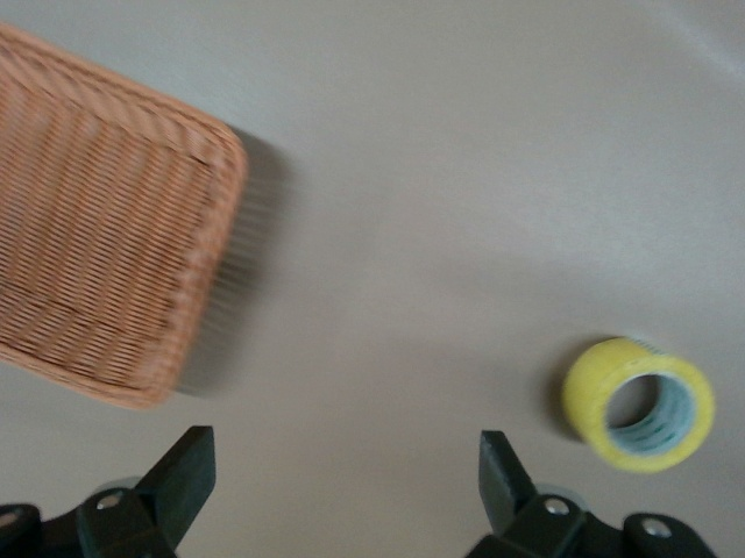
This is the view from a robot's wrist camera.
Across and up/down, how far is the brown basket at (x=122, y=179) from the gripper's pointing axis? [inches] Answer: 8.3 inches left, 5.2 inches up
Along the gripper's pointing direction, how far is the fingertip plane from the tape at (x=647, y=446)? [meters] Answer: 0.224 meters
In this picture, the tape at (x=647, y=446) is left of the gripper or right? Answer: right
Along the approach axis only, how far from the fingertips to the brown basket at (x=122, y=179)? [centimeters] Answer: 23.7 centimeters
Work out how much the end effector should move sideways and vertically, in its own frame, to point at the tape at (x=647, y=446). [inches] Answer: 9.9 inches right, 4.0 inches down
